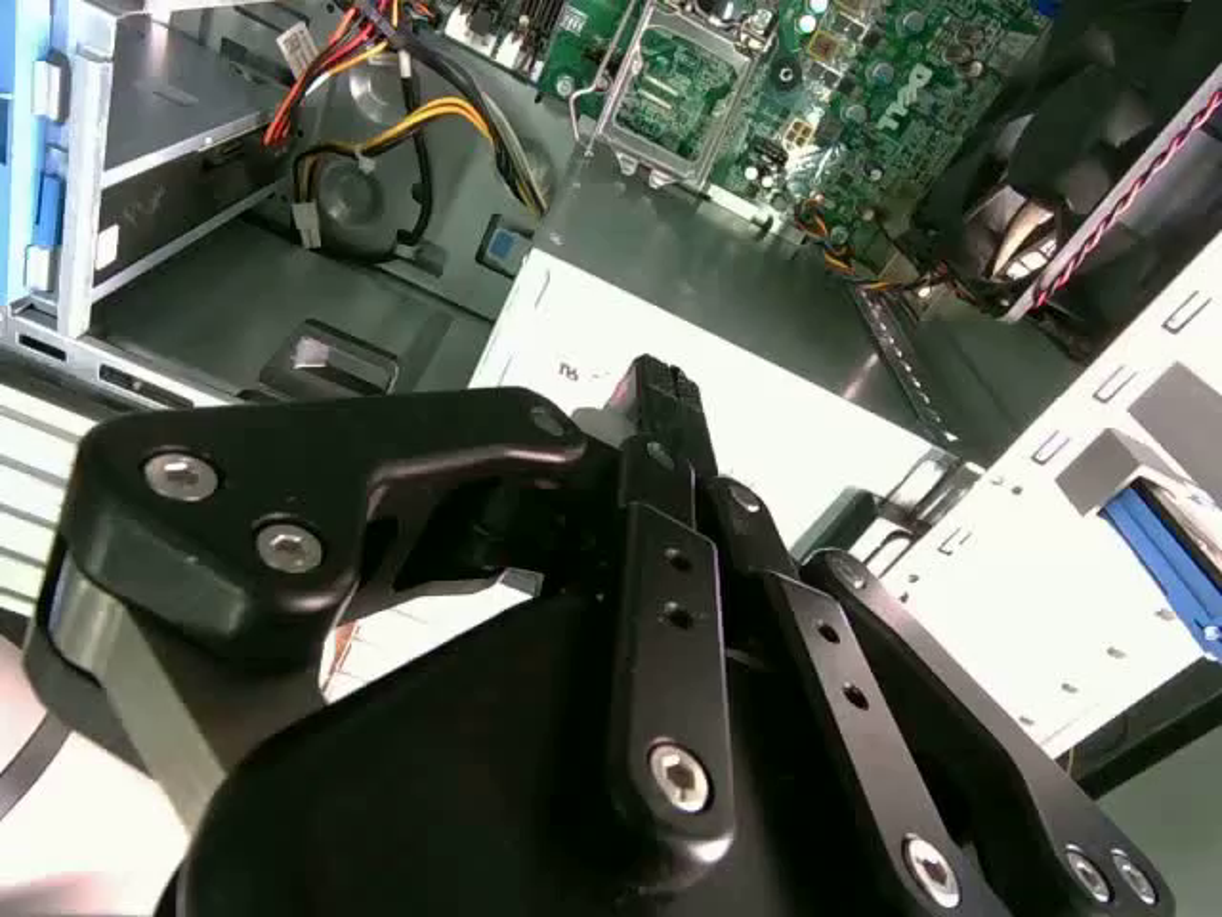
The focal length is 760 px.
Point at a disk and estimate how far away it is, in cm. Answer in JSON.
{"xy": [1165, 547], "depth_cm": 33.0}
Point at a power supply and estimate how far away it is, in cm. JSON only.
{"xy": [802, 405], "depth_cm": 21.6}
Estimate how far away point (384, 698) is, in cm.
6.8
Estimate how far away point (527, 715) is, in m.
0.073
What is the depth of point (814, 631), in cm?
9.2
